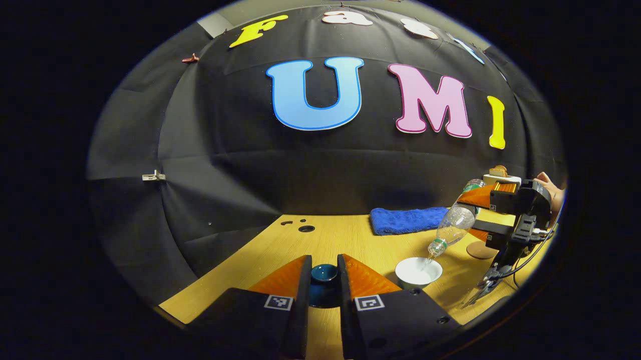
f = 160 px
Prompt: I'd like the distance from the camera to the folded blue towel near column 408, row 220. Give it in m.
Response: About 0.513 meters

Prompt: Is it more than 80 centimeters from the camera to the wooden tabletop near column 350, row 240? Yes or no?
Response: No

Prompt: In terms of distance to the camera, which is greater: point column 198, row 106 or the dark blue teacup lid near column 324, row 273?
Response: Point column 198, row 106

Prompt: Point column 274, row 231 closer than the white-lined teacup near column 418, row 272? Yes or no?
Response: No

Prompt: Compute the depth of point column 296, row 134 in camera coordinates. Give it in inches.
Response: About 20.0 inches

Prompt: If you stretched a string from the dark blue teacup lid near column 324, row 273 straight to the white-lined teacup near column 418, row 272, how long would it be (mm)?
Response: About 206 millimeters

